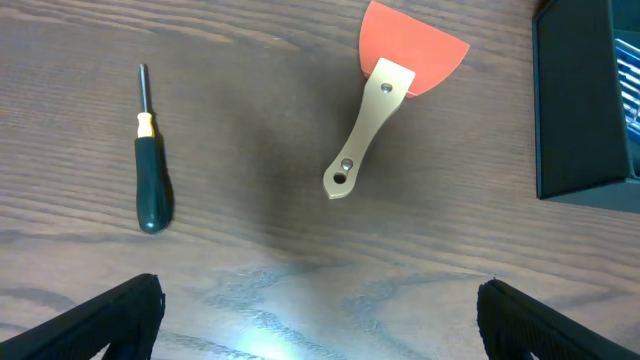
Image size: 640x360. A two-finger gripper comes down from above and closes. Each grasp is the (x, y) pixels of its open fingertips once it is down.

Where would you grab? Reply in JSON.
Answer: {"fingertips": [[129, 176], [179, 169]]}

